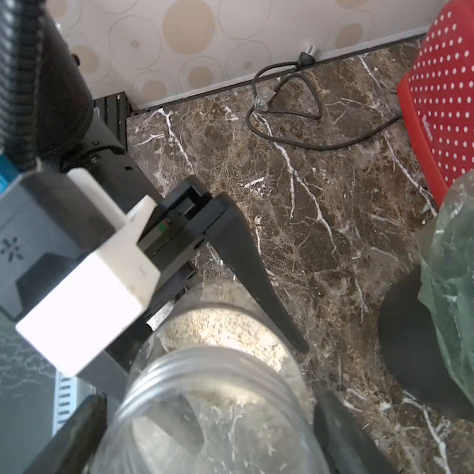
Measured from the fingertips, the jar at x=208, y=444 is 0.8 centimetres away.
